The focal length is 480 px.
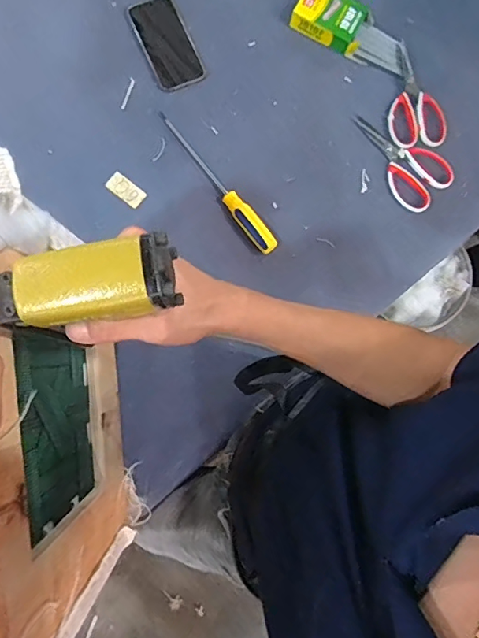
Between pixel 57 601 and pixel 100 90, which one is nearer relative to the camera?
pixel 57 601

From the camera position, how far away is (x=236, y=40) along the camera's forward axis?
0.85 m

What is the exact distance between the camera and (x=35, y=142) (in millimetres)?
789

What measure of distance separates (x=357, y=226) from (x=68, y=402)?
54.0cm

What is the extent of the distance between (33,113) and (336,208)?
53.9 cm

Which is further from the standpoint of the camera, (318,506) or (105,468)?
(105,468)

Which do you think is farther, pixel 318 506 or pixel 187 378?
pixel 187 378

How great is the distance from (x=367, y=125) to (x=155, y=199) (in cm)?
39.3

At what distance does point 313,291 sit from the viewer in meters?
0.81

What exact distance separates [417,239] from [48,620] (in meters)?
0.74

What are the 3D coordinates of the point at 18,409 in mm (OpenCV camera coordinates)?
(-179, 73, 386)

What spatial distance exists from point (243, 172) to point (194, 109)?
0.14 metres

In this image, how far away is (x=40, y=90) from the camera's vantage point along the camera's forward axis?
2.678ft

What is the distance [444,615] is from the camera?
238 millimetres

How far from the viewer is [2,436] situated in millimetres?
354

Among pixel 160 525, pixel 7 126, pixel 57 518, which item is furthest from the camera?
pixel 7 126

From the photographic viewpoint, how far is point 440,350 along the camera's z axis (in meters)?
0.42

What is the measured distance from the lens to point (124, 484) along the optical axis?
70.5 centimetres

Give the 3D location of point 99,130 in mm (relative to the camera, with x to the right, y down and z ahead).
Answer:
(-233, -314, 793)

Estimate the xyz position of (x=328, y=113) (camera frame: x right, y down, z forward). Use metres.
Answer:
(0.158, -0.364, 0.843)

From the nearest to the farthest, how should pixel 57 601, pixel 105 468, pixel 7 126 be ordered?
1. pixel 57 601
2. pixel 105 468
3. pixel 7 126

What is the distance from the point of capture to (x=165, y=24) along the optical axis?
0.83 m

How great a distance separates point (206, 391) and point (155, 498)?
179 millimetres
